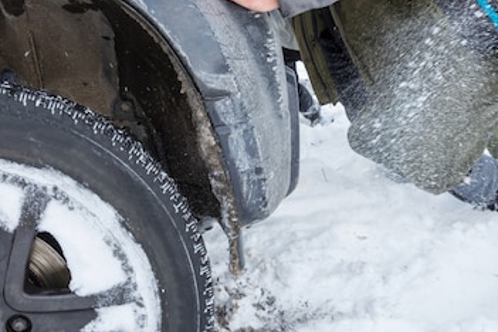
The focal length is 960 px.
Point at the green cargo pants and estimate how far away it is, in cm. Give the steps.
Pixel: (410, 83)
Edge pixels: (339, 3), (476, 159)
Size in the image = √((476 − 339)² + (159 − 3)²) = 208 px
Actual size ≈ 36.0 cm
Depth = focal length × actual size ÷ size in the image = 960 × 36.0 ÷ 208 = 166.2 cm
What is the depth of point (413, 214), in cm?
182.2
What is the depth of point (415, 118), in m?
1.711
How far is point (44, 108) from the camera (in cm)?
107.6
